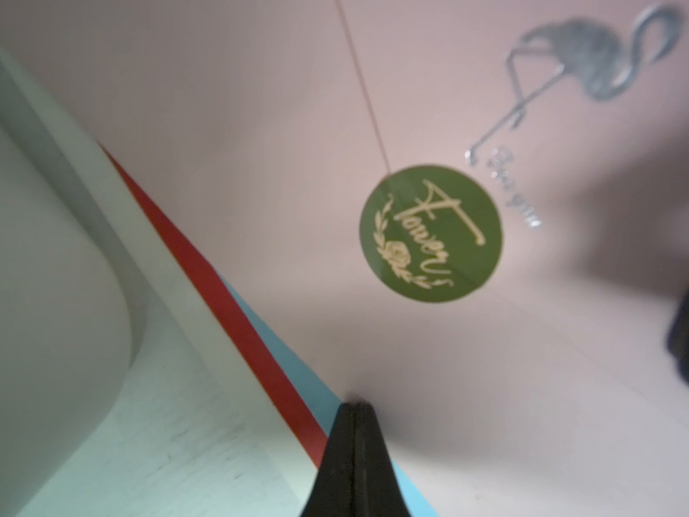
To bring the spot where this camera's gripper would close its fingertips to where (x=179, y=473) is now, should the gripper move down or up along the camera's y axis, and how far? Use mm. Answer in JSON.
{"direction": "down", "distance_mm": 21}

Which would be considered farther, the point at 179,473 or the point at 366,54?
the point at 179,473

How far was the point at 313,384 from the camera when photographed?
9.6cm

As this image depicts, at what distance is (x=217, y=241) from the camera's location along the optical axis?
0.09 m

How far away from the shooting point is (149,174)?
0.270ft

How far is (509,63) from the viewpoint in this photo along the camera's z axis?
0.06 m

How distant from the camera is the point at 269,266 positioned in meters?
0.09

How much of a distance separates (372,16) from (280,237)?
5.6 cm

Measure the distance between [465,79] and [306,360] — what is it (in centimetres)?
8.6

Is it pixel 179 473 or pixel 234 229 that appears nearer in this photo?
pixel 234 229

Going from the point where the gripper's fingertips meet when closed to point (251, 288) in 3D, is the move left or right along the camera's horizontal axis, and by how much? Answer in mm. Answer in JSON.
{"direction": "left", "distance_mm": 34}

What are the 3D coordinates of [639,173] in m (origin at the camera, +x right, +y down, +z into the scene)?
(0.071, -0.019, 0.065)

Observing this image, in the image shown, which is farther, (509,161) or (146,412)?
(146,412)

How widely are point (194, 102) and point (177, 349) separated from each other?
0.07 m

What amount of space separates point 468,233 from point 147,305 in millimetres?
96

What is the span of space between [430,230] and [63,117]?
101 millimetres

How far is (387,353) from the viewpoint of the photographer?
92 mm

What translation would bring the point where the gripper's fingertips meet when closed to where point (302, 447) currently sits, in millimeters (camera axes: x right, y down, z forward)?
(-20, 11, 6)

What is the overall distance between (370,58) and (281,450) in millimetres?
115

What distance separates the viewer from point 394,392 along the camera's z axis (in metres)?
0.10

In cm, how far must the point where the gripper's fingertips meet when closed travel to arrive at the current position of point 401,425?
1.4

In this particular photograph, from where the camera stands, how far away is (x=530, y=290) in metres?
0.08

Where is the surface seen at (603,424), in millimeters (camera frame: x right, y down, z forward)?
(78, 47, 83)

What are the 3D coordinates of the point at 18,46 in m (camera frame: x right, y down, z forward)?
(-0.081, -0.049, 0.077)

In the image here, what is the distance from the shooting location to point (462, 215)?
0.248 ft
